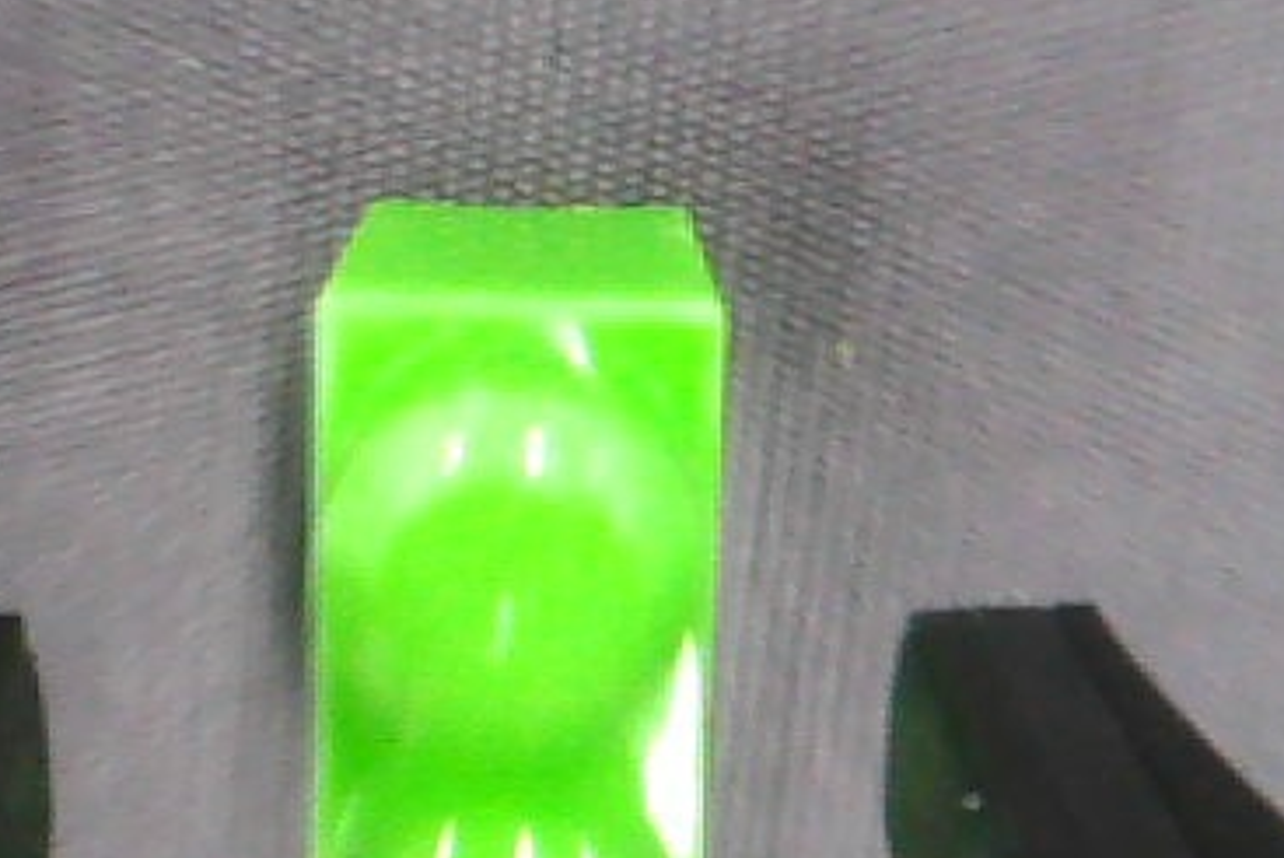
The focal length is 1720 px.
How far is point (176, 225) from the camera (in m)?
0.163
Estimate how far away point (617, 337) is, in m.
0.131
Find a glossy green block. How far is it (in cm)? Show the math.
Pixel: (523, 362)
Edges: (316, 673), (708, 681)
Size in pixels = √((708 − 316)² + (681 − 673)²) = 392 px
True size ≈ 2.9 cm
Distance = focal length × true size ÷ size in pixels = 1720 × 2.9 ÷ 392 = 12.7 cm
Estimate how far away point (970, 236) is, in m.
0.157
